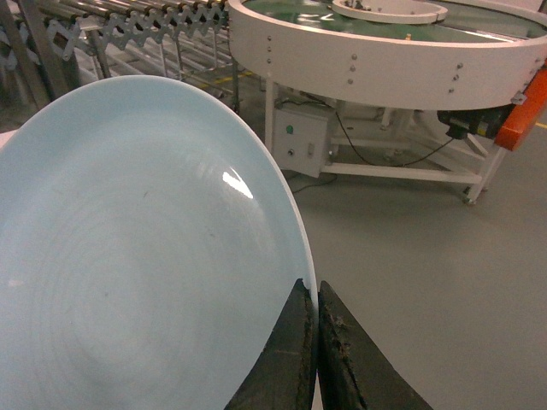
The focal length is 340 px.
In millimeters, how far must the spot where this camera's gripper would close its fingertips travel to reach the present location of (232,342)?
31

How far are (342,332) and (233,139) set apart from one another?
0.247 feet

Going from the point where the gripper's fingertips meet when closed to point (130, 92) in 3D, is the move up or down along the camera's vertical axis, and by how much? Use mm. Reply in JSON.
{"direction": "up", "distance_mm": 71}

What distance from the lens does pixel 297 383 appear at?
0.210ft

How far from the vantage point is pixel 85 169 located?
5.92 inches

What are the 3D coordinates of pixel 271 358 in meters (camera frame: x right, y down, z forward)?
(-0.002, 0.030, 0.069)

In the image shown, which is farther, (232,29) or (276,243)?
(232,29)

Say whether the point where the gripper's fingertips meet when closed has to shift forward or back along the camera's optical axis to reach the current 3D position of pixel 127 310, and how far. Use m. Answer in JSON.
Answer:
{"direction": "forward", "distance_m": 0.034}

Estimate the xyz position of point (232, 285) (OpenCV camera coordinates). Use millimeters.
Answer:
(-16, 26, 120)

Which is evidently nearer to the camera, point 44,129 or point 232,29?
point 44,129

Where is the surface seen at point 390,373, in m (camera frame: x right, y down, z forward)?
(0.021, 0.031, 0.066)

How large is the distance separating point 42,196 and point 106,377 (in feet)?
0.274

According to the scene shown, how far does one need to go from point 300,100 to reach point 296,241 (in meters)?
1.691

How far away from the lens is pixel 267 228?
111mm

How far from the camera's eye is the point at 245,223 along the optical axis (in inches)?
4.74

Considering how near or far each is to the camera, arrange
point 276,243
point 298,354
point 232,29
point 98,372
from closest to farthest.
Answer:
point 298,354 → point 276,243 → point 98,372 → point 232,29

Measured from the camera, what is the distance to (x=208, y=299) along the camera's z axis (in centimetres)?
12.3

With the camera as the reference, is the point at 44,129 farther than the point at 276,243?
Yes

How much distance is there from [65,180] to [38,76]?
1.579 meters

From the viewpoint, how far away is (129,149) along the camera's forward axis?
146 millimetres

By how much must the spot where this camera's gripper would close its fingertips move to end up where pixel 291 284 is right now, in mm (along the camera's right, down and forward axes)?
(-5, 1, 10)

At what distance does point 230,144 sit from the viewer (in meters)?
0.123

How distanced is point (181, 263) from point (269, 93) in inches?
61.26

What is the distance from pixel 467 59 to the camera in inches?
49.56

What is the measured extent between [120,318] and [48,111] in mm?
89

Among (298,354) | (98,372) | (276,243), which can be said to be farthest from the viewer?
(98,372)

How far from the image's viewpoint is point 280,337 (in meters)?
0.074
